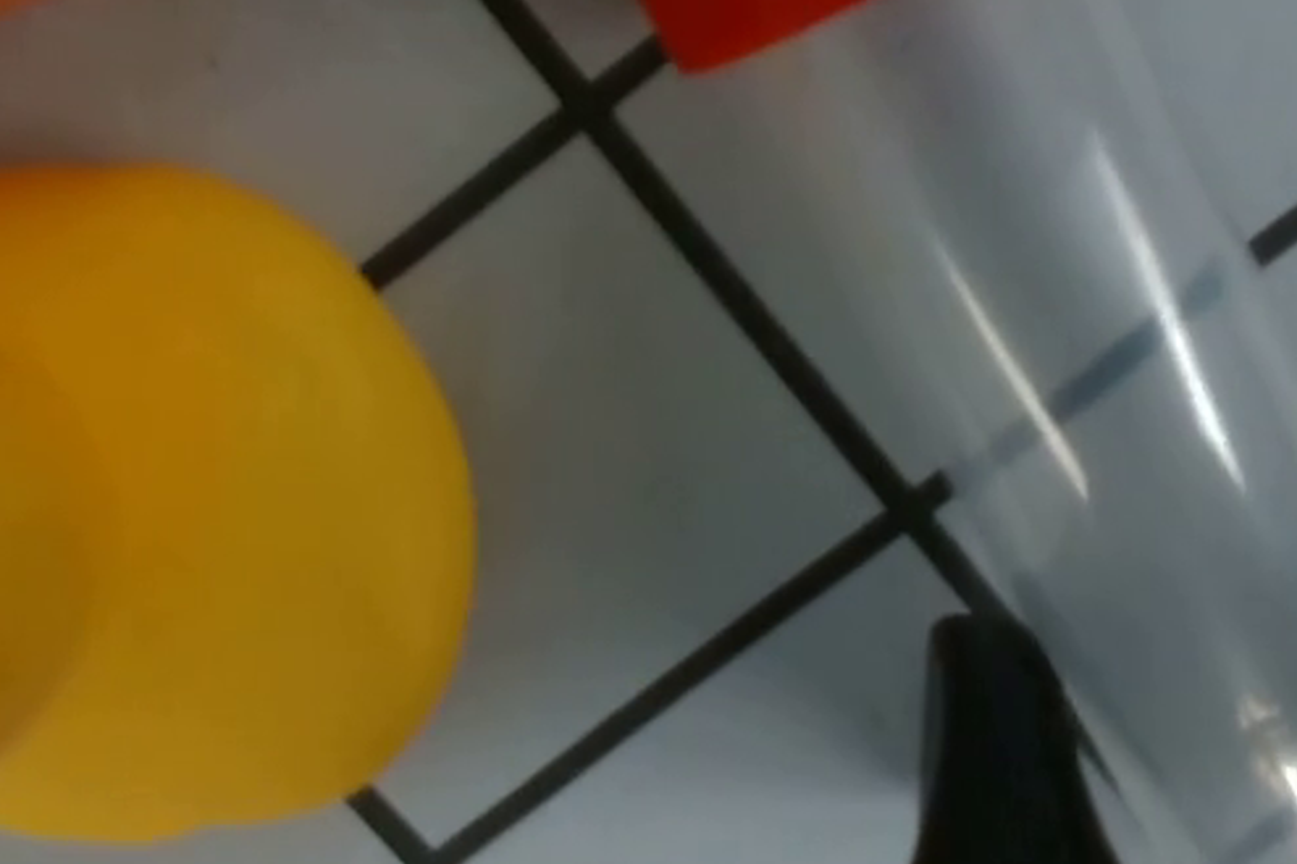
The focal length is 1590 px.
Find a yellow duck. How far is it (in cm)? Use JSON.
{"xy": [164, 487], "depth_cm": 9.5}
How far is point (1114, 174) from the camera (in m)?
0.112
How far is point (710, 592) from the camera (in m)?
0.121
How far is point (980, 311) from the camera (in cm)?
11.4
